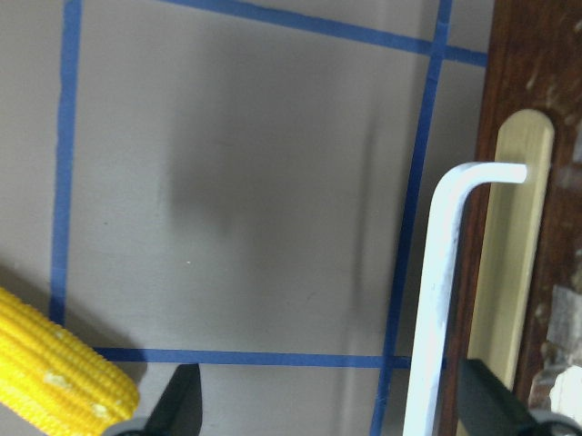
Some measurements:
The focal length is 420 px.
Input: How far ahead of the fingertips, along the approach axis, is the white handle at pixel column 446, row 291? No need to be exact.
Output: 14 mm
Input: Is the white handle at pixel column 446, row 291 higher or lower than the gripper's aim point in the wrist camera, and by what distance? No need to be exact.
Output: up by 27 mm
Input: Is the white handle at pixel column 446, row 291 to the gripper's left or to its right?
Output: right
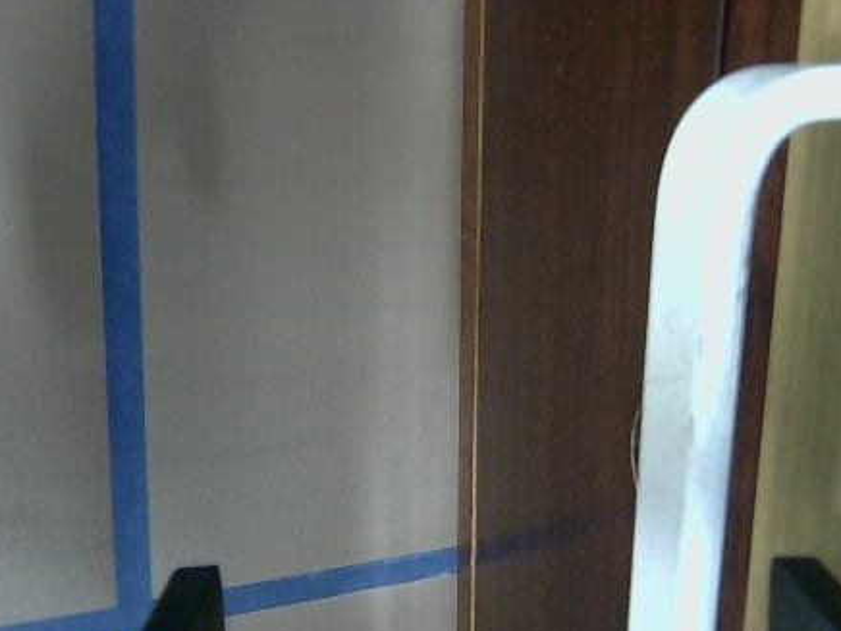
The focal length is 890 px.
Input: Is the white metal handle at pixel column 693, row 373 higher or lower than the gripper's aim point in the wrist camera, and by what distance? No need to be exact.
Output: up by 45 mm
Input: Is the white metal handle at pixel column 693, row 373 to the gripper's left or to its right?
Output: right
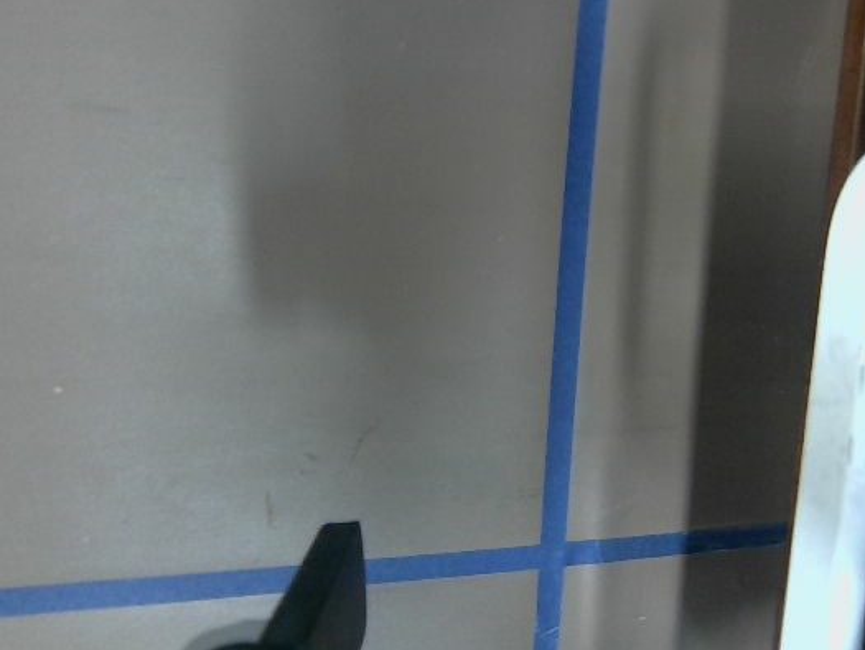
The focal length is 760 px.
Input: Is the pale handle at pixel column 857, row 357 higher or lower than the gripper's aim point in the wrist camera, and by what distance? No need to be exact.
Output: up by 44 mm
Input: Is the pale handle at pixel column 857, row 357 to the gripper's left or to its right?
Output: right
